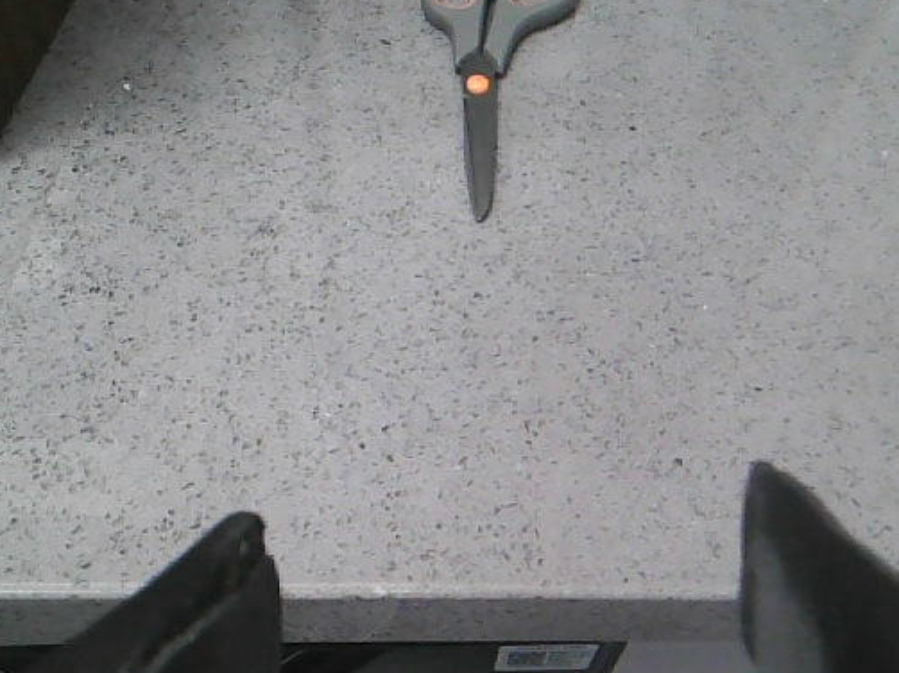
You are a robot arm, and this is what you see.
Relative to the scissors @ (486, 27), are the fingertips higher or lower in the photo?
Lower

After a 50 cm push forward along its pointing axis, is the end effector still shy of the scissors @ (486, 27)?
Nope

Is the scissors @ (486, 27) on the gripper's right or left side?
left

